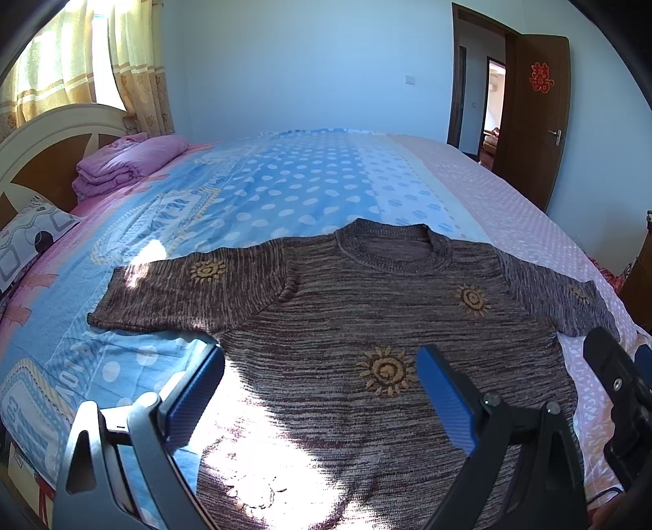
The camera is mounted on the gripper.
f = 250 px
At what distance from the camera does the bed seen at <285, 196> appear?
20.7 in.
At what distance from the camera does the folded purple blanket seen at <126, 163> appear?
28.9 in.
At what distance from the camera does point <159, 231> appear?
17.2 in.
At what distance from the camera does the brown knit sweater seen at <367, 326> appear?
9.9 in.
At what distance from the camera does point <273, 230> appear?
16.6 in.
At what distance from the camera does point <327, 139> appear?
39.8 in.
